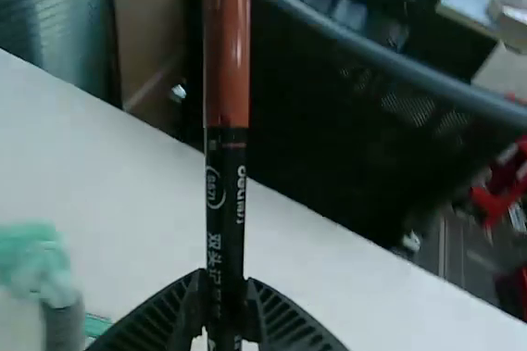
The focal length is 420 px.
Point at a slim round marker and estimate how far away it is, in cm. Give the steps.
Location: (226, 133)
Edge pixels: (206, 216), (244, 216)
Size in pixels = 244 − 206 = 38 px
True size ≈ 1.2 cm
Distance from the camera = focal length × true size ÷ size in pixels = 420 × 1.2 ÷ 38 = 13.3 cm
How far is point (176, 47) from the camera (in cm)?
149.9
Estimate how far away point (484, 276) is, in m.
1.682
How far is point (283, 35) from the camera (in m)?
0.450
